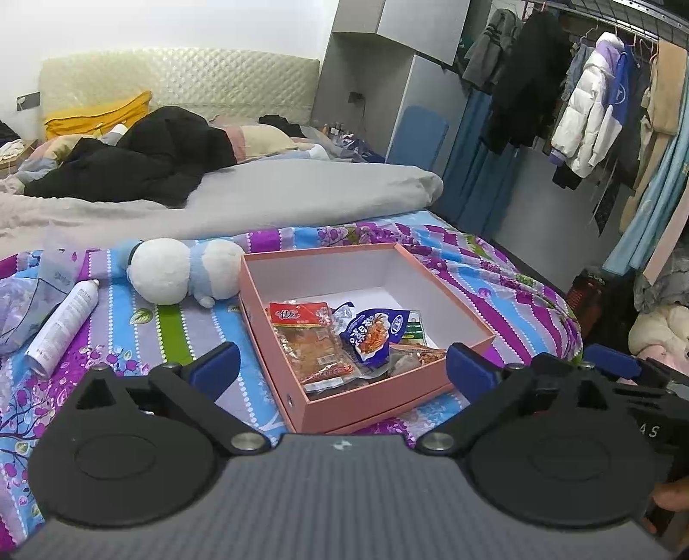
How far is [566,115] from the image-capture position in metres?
1.02

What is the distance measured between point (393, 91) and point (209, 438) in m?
2.28

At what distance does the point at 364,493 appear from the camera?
1.81 inches

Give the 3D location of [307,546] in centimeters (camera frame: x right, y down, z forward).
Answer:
(-0.5, 4.1, 3.4)

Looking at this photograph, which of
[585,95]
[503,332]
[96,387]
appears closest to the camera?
[96,387]

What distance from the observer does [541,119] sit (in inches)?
52.38

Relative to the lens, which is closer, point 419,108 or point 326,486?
point 326,486

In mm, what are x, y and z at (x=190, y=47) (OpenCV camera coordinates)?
(-903, -1314, 1397)

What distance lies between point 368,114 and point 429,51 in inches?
26.02

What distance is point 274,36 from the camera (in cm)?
163.2

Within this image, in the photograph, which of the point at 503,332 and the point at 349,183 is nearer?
the point at 503,332

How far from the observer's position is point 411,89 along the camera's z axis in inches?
73.31

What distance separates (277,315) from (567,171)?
178.9cm

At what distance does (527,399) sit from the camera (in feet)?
0.26

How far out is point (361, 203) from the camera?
98.0 centimetres

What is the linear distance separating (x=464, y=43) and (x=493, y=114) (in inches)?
40.32

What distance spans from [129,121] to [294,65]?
1091 millimetres

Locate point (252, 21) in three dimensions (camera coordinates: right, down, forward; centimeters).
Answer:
(-57.2, -154.4, 149.4)

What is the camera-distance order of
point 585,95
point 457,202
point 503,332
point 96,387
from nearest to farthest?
point 96,387 → point 503,332 → point 585,95 → point 457,202

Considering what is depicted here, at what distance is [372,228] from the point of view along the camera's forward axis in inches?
33.72

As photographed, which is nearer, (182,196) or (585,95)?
(182,196)

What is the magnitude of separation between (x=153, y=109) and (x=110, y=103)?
28.2cm

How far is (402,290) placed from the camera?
0.68m
